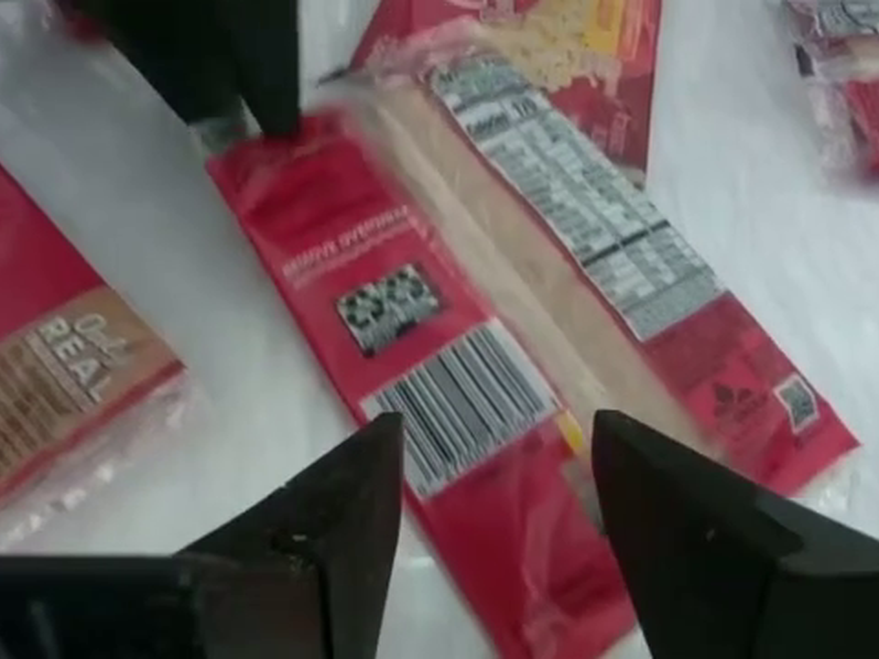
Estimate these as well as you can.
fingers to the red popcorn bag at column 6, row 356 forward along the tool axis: 1.0 inches
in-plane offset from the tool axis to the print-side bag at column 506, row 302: right: 0.2 inches and up: 0.4 inches
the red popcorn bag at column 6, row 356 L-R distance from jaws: left: 4.2 inches
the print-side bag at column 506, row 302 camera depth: 5.9 inches
